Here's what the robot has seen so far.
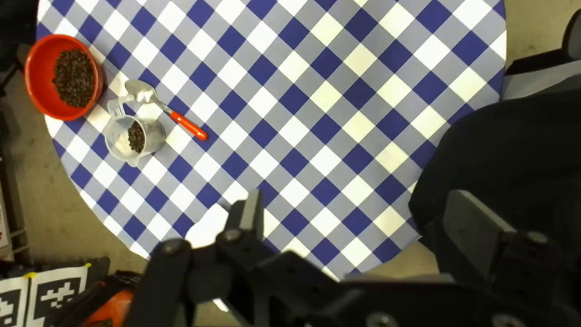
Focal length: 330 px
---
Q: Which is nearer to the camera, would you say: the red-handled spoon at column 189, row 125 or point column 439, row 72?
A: point column 439, row 72
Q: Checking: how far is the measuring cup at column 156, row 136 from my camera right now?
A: about 628 mm
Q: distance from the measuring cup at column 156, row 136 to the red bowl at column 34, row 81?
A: about 277 mm
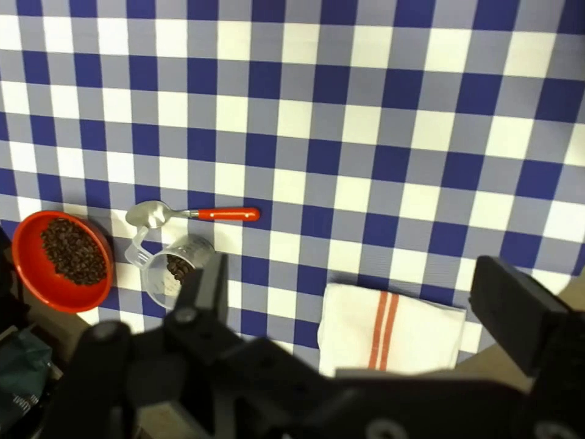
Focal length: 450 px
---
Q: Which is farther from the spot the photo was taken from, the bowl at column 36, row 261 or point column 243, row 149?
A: the bowl at column 36, row 261
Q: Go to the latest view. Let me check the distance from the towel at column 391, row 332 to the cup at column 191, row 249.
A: about 280 mm
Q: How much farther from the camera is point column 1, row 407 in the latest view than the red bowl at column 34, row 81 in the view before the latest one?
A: 613 mm
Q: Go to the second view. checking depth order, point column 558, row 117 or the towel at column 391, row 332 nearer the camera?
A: point column 558, row 117
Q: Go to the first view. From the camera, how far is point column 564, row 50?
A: about 625 mm
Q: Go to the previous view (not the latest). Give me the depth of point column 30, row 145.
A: about 1555 mm
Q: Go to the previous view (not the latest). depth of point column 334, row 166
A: about 617 mm
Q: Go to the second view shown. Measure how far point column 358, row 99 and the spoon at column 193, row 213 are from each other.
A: about 263 mm
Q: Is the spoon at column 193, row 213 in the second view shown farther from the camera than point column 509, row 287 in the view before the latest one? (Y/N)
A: Y
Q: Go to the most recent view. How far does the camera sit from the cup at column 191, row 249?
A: about 582 mm
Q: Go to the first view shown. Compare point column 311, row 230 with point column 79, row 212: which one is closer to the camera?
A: point column 311, row 230
